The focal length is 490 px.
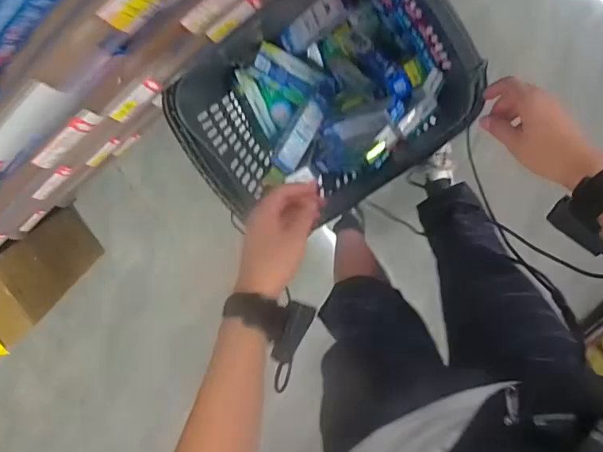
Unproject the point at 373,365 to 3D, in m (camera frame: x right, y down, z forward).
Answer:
(0.096, 0.191, 0.640)

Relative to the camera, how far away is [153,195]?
1373mm

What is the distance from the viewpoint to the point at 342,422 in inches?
23.47

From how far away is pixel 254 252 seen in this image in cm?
50.5

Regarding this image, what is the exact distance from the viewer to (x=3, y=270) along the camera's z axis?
0.98 m

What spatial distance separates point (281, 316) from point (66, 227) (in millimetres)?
940

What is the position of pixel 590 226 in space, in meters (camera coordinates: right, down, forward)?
(0.284, 0.011, 0.421)

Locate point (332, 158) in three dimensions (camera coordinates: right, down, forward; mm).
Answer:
(64, -141, 1010)

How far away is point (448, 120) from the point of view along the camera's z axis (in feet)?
2.86

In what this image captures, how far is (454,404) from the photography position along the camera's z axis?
499 mm

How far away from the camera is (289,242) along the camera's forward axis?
0.50m

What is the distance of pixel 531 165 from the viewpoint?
44.5 cm

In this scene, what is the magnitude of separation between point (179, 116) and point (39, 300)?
0.64 metres

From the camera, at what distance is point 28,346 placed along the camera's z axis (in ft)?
5.35
